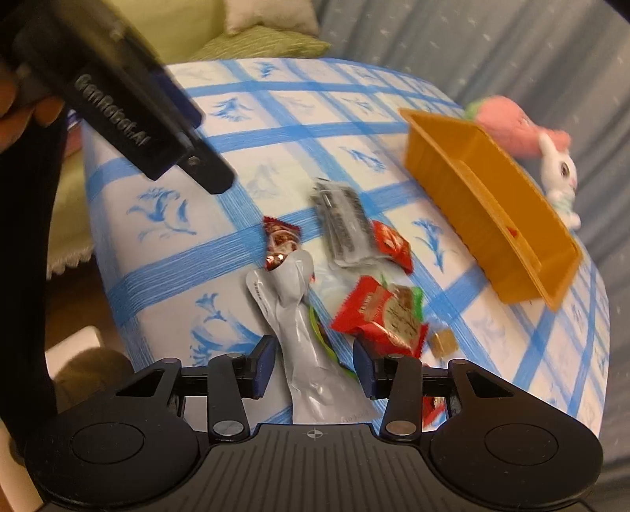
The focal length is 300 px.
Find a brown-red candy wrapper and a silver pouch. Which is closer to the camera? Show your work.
Brown-red candy wrapper: pixel (280, 244), depth ≈ 18.9 cm
Silver pouch: pixel (303, 347), depth ≈ 14.7 cm
Compare the depths: 14.7 < 18.9
Closer to the camera: silver pouch
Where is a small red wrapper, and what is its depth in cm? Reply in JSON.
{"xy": [391, 244], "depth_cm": 21.9}
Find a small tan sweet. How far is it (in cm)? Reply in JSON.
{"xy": [442, 340], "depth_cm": 19.9}
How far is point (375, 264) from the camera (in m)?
0.223
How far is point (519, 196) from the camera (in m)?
0.350
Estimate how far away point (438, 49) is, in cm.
66.2
